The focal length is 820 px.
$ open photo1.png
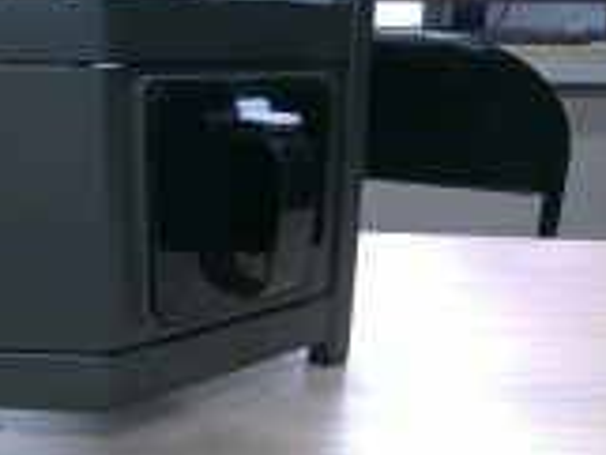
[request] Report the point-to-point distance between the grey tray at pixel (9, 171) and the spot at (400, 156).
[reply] 0.829 m
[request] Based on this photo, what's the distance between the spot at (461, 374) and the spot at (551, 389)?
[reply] 0.035 m
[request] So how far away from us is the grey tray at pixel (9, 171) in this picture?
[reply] 0.238 m
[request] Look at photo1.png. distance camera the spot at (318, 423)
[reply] 0.297 m
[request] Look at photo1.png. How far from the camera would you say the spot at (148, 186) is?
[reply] 0.245 m
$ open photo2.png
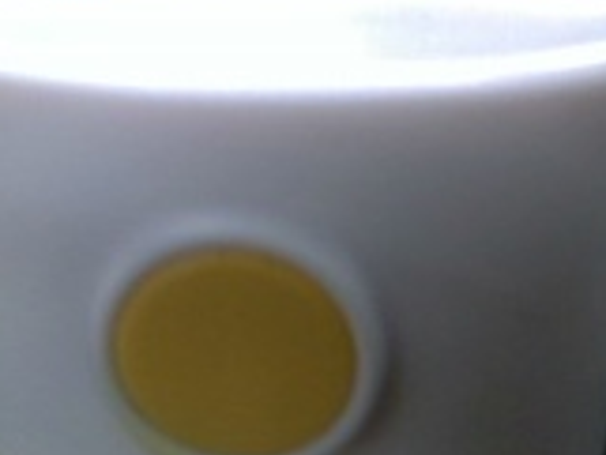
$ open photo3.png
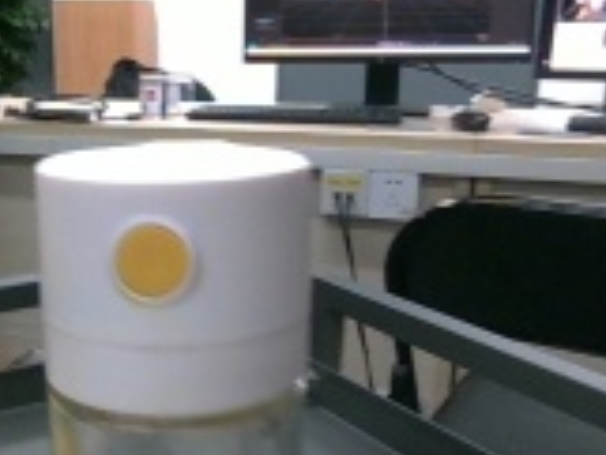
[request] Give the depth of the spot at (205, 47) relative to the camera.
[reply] 4.076 m
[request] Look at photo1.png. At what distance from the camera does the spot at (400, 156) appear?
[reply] 1.038 m
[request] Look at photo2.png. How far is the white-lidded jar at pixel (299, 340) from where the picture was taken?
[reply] 0.059 m
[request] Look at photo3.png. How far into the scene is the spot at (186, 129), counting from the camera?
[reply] 1.611 m
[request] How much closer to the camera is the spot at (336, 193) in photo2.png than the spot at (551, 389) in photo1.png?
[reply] 0.285 m
